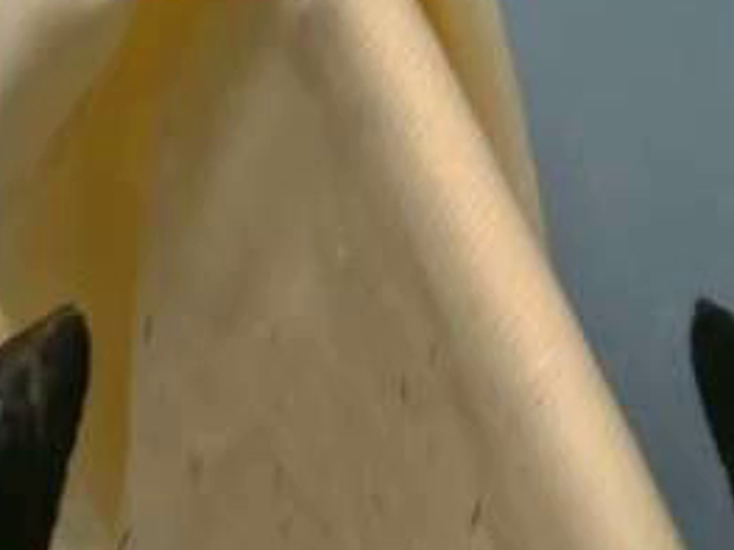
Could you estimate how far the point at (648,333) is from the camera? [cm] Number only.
71.4

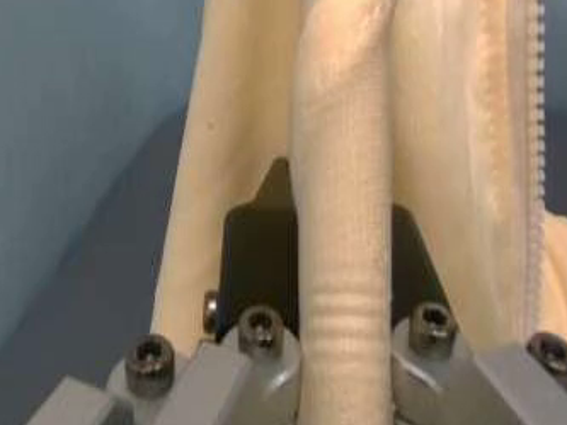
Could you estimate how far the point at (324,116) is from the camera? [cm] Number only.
10.6

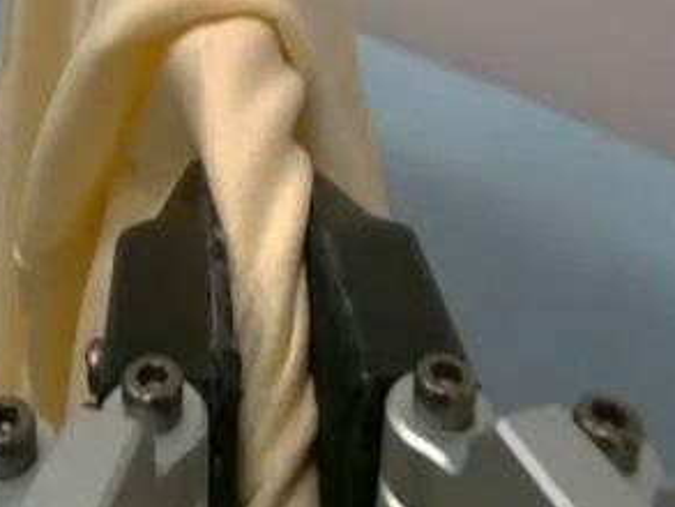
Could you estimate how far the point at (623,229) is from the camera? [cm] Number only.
60.4

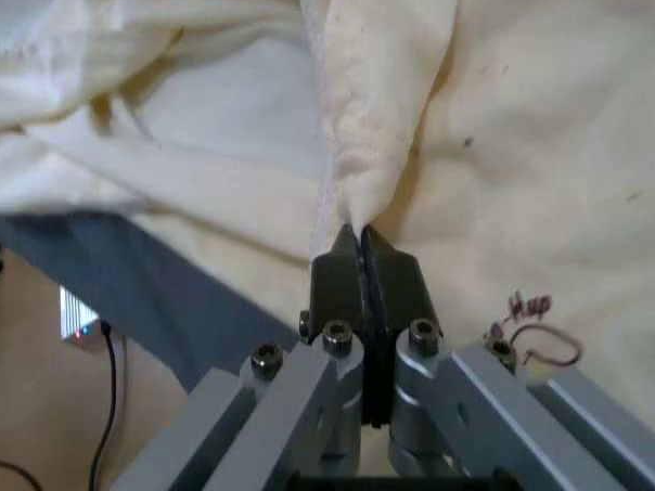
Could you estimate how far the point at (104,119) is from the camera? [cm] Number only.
21.7

